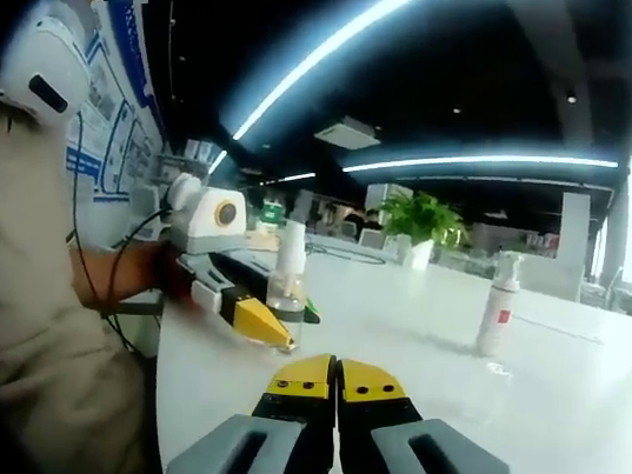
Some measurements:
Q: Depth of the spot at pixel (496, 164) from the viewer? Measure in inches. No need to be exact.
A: 124 in or so.
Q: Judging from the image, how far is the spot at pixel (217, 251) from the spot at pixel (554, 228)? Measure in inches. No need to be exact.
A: That's roughly 210 in.
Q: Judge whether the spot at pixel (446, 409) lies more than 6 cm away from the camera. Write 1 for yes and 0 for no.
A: 1
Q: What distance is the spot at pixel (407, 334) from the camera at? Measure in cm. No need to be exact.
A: Somewhere near 27 cm.
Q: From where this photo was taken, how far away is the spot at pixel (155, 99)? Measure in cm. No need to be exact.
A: Roughly 328 cm.
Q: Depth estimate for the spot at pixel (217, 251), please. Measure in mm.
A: The spot at pixel (217, 251) sits about 252 mm away.
